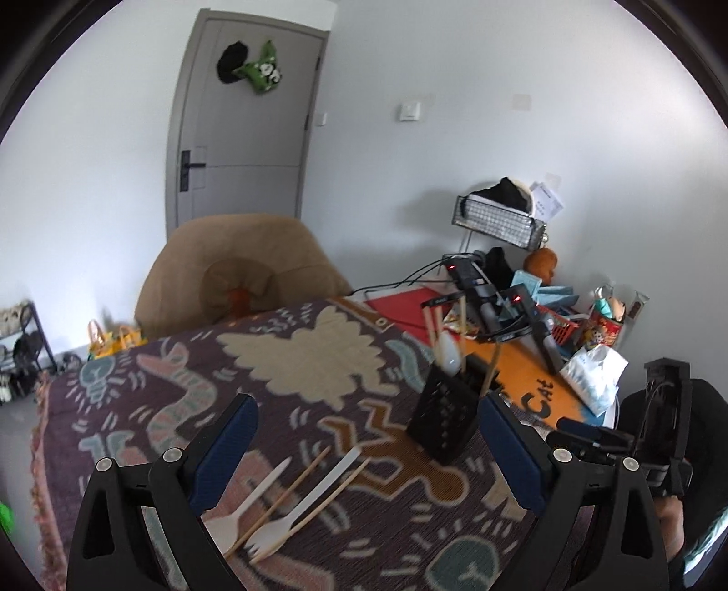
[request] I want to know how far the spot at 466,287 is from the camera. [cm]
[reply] 58.3 cm
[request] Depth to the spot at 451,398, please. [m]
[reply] 0.276 m
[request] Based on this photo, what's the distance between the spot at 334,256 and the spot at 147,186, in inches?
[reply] 45.5 in
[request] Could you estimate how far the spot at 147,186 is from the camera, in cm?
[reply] 101.3 cm
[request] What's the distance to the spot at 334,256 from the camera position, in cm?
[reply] 154.3 cm
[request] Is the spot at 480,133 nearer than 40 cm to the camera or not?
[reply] nope
